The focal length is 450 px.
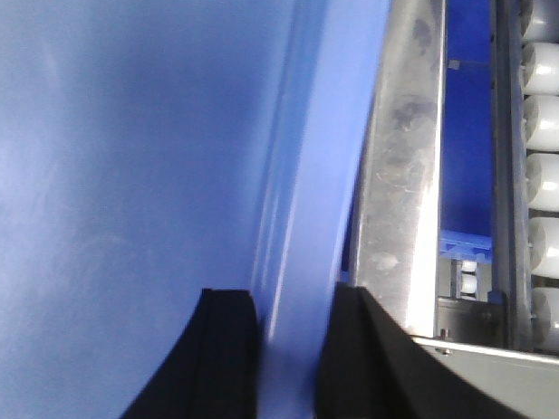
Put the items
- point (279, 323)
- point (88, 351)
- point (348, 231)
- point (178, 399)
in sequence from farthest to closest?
point (348, 231) > point (88, 351) > point (279, 323) > point (178, 399)

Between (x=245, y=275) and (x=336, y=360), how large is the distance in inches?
4.11

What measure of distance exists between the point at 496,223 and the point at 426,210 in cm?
6.1

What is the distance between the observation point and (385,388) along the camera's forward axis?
0.07 metres

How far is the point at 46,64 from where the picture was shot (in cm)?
18.8

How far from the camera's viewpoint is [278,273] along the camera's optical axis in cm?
9.8

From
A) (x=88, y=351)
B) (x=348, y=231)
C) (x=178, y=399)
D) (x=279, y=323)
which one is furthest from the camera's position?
(x=348, y=231)

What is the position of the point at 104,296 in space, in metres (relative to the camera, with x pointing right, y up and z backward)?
(-0.069, -0.035, -0.179)

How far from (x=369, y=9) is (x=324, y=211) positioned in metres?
0.05

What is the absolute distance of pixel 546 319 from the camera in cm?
21.6

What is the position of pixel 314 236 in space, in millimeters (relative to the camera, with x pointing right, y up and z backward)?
(8, -6, -99)

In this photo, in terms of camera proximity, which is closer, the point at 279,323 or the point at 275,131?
the point at 279,323

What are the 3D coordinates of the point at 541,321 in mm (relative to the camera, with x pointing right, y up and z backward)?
(126, -54, -218)

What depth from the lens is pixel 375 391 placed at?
76 mm

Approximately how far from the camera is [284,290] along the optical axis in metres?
0.10

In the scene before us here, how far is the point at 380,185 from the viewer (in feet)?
0.71

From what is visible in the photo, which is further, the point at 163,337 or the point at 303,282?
the point at 163,337

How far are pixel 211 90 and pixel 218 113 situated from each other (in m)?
0.01

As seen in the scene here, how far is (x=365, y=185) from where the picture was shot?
0.22 metres

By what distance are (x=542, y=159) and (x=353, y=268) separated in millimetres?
121

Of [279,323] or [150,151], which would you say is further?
[150,151]

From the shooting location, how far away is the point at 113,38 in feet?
0.63
